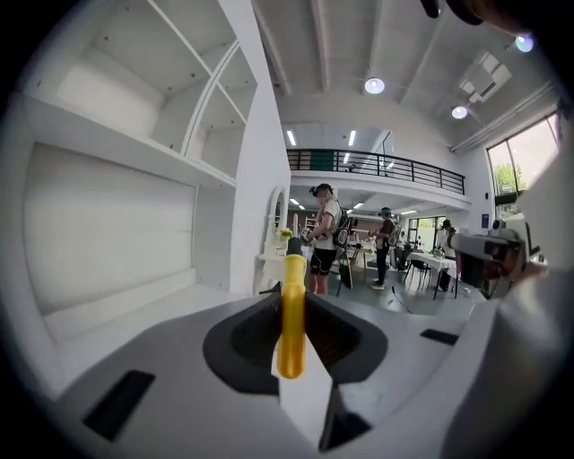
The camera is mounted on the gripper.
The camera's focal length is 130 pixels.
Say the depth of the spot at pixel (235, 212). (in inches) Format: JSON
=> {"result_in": 23.0}
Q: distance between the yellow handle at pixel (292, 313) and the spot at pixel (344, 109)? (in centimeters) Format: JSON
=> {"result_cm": 568.7}
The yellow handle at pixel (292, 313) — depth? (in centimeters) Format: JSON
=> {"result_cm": 9.9}
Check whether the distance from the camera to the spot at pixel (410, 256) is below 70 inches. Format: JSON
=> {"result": false}
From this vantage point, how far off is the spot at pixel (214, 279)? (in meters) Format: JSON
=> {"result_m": 0.600}
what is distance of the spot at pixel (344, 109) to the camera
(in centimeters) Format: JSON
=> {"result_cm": 350.9}
